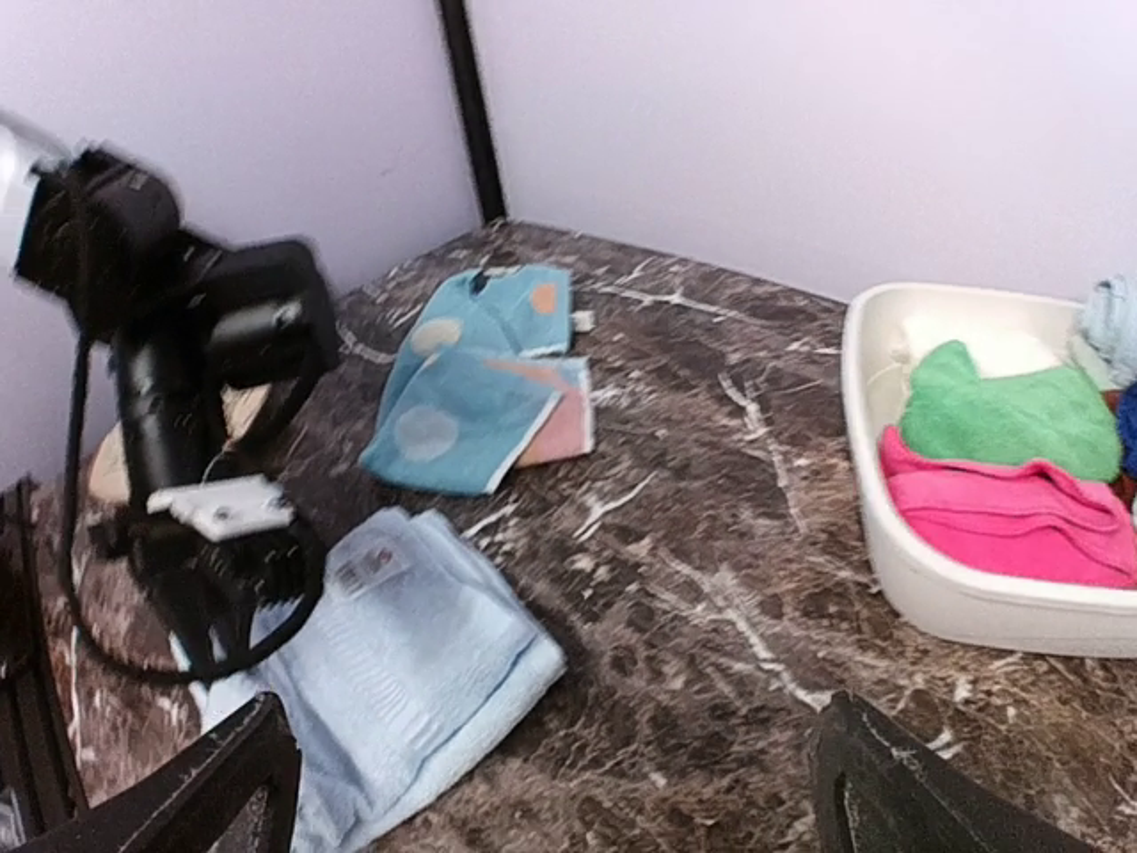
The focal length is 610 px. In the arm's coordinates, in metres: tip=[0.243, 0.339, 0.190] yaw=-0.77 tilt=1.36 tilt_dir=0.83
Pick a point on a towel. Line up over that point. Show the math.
Towel: at (1052, 416)
Spot straight below the gripper: below the picture
Error right in the picture: about 0.284 m
Error up in the picture: about 0.180 m
Picture right, in the arm's axes = (cos(yaw), sin(yaw)) = (cos(-0.77), sin(-0.77)) = (0.718, -0.696)
Picture up, in the arm's axes = (-sin(yaw), cos(yaw)) = (0.696, 0.718)
Move = error right * picture right + error up * picture up = 0.284 * (0.718, -0.696) + 0.180 * (0.696, 0.718) = (0.329, -0.068) m
Goal = tip + move = (0.243, 0.339) + (0.329, -0.068) = (0.572, 0.271) m
Length of the move = sqrt(0.329^2 + (-0.068)^2) = 0.336 m
Lined up to begin with (within 0.02 m)? 0.336 >= 0.02, so no
